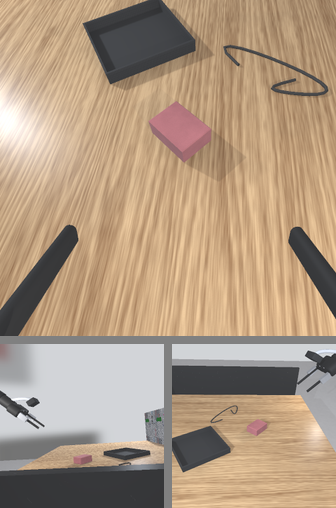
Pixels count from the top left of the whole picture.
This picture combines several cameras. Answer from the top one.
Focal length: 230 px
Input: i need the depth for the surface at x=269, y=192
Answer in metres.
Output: roughly 0.293 m
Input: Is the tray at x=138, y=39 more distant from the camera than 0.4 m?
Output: yes
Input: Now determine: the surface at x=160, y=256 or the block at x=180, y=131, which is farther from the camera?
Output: the block at x=180, y=131
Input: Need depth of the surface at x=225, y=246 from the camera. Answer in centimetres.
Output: roughly 27.1 cm
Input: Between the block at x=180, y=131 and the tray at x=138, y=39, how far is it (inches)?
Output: roughly 10.8 in
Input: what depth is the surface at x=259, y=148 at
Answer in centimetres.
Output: roughly 32.4 cm
